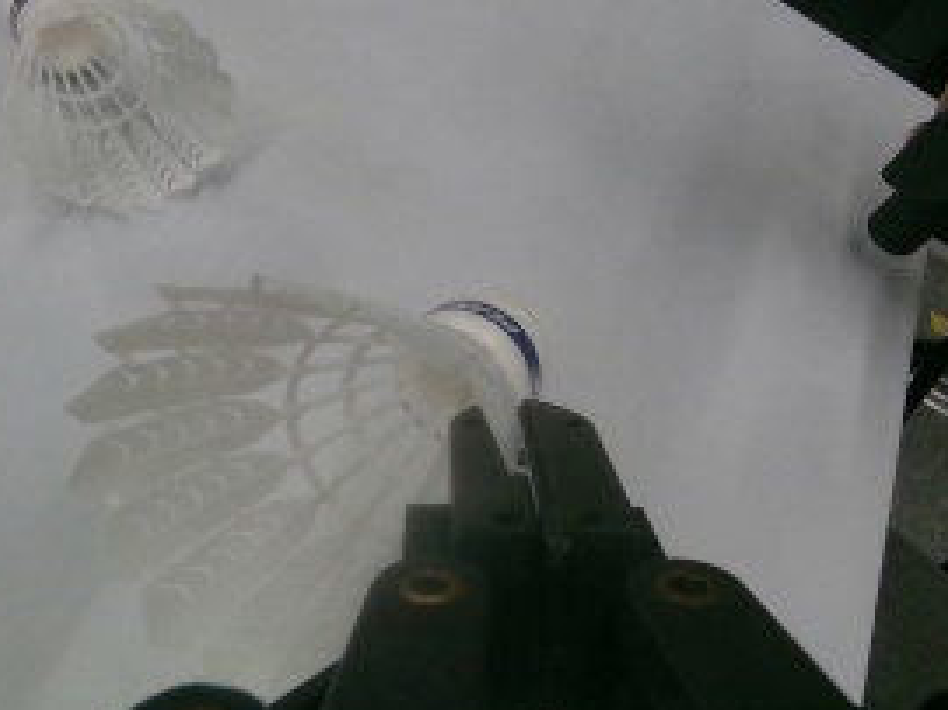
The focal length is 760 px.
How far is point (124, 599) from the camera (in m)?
0.189
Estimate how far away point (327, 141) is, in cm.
27.3
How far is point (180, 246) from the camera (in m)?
0.236
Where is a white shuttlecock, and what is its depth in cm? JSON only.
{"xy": [117, 96], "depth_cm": 24.6}
